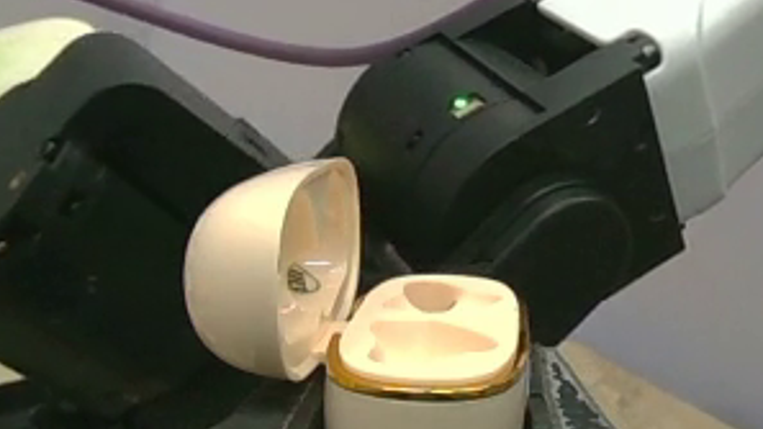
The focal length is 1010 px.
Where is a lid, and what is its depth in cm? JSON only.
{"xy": [271, 273], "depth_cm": 10.4}
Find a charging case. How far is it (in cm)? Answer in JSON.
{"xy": [425, 363], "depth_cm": 10.8}
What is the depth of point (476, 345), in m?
0.11
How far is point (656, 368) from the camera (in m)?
0.83
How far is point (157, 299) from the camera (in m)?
0.20
